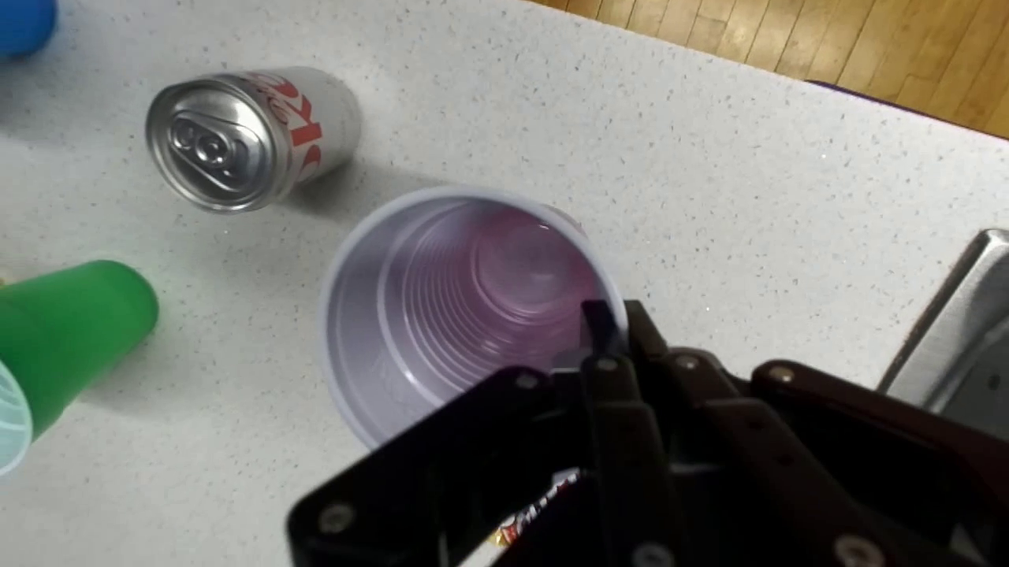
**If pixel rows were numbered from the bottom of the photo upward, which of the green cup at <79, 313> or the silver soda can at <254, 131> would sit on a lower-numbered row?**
The green cup.

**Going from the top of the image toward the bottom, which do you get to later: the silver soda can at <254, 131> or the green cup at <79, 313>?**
The green cup.

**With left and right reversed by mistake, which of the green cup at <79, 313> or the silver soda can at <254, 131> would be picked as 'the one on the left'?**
The silver soda can.

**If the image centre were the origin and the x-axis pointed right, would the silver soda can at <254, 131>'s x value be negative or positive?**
Negative.

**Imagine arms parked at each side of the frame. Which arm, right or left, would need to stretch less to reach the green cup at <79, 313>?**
Left.

